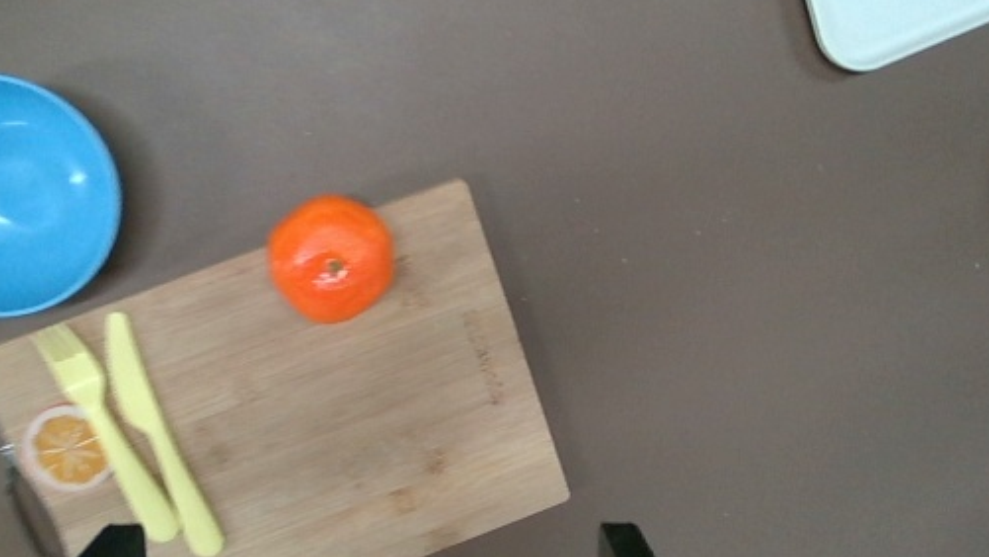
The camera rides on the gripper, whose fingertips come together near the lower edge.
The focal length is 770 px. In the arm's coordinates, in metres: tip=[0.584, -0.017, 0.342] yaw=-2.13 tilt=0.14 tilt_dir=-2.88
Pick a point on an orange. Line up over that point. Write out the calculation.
Orange: pixel (330, 251)
Spot straight below the gripper: (356, 276)
Offset right in the picture ~ -0.014 m
Offset up in the picture ~ 0.015 m
Picture right, in the arm's axes = (cos(yaw), sin(yaw)) = (cos(-2.13), sin(-2.13)) = (-0.531, -0.848)
Picture up, in the arm's axes = (-sin(yaw), cos(yaw)) = (0.848, -0.531)
Move = offset right * picture right + offset up * picture up = -0.014 * (-0.531, -0.848) + 0.015 * (0.848, -0.531) = (0.020, 0.004) m
New position = tip + move = (0.584, -0.017) + (0.020, 0.004) = (0.604, -0.013) m
Length of the move = sqrt(0.020**2 + 0.004**2) = 0.02040 m
Lined up before moving (within 0.02 m)? 0.02040 >= 0.02, so no
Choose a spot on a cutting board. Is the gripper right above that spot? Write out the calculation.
Cutting board: pixel (358, 445)
Spot straight below the gripper: (356, 276)
Offset right in the picture ~ -0.003 m
Offset up in the picture ~ -0.126 m
Picture right, in the arm's axes = (cos(yaw), sin(yaw)) = (cos(-2.13), sin(-2.13)) = (-0.531, -0.848)
Picture up, in the arm's axes = (-sin(yaw), cos(yaw)) = (0.848, -0.531)
Move = offset right * picture right + offset up * picture up = -0.003 * (-0.531, -0.848) + (-0.126) * (0.848, -0.531) = (-0.105, 0.069) m
New position = tip + move = (0.584, -0.017) + (-0.105, 0.069) = (0.479, 0.052) m
Length of the move = sqrt((-0.105)**2 + 0.069**2) = 0.126 m
Lined up (within 0.02 m)? 0.126 >= 0.02, so no
